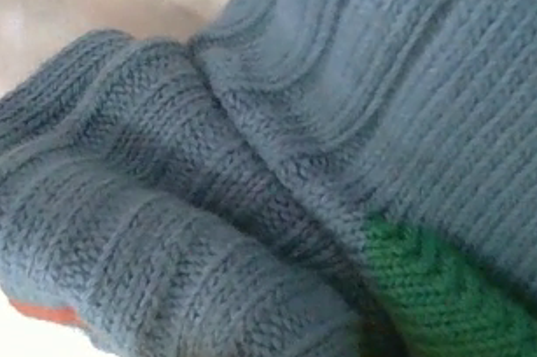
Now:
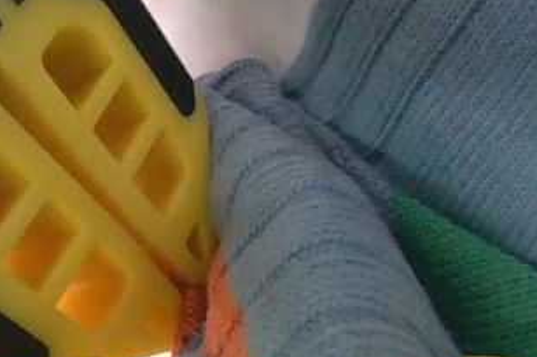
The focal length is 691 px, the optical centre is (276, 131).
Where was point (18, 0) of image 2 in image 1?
out of view
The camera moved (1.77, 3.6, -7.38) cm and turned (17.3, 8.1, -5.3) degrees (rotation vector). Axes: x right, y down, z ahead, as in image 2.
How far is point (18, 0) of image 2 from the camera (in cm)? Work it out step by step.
In image 1: out of view, so can't triangulate
Depth ≈ 8.7 cm
